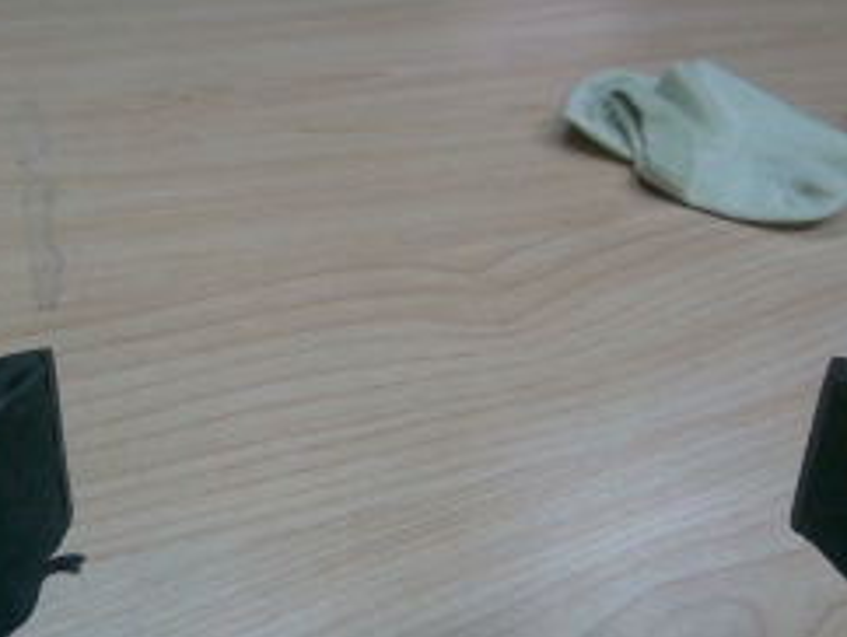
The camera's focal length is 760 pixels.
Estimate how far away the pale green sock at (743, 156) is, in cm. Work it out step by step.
True size ≈ 10.4 cm
Edges: (596, 77), (839, 208)
Size in pixels = √((839 - 596)² + (208 - 77)²) = 276 px
Depth = focal length · true size / size in pixels = 760 · 10.4 / 276 = 28.6 cm
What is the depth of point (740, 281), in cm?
22.9
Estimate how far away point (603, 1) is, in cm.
47.1
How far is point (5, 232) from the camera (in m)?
0.24
